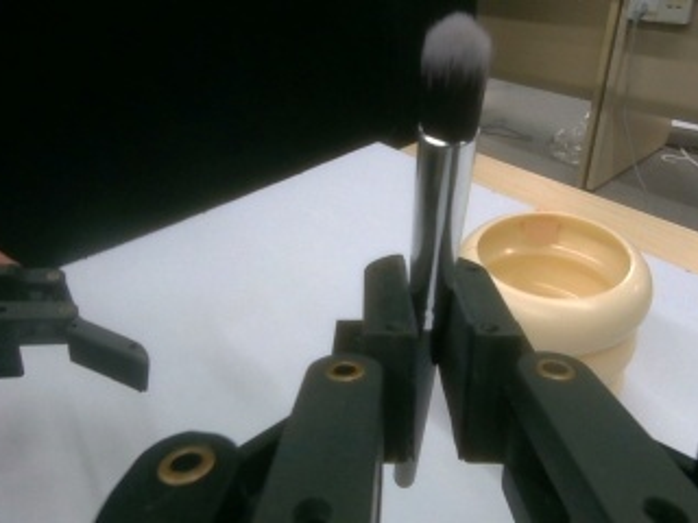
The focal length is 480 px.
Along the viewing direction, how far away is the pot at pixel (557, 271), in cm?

roughly 29.2 cm

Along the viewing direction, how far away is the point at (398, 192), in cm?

roughly 51.7 cm

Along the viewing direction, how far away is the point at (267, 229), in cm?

roughly 48.4 cm

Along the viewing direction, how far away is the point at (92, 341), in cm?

roughly 21.5 cm

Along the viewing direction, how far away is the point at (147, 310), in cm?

roughly 40.1 cm

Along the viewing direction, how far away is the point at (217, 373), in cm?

roughly 33.8 cm

